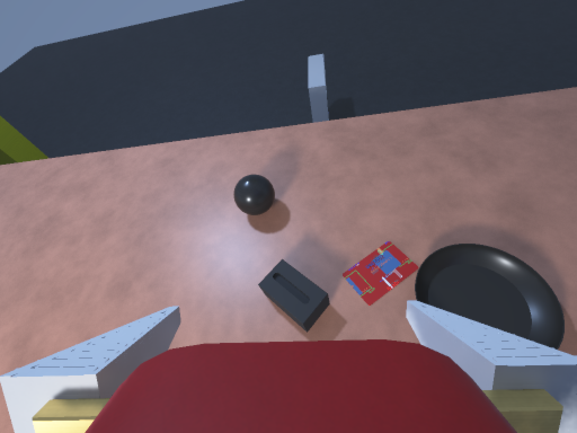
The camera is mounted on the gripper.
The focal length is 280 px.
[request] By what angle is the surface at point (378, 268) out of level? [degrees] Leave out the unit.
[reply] 0
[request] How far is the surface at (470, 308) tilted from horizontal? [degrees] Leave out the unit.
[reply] 0
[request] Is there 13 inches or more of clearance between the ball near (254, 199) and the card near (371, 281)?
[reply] Nope.
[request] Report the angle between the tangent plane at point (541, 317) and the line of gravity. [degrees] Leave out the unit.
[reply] 48
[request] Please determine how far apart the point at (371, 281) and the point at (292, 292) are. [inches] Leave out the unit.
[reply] 4
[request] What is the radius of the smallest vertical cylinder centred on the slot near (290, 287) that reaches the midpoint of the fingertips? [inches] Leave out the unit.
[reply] 4
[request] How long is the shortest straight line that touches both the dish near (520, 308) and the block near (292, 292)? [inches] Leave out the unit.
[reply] 4
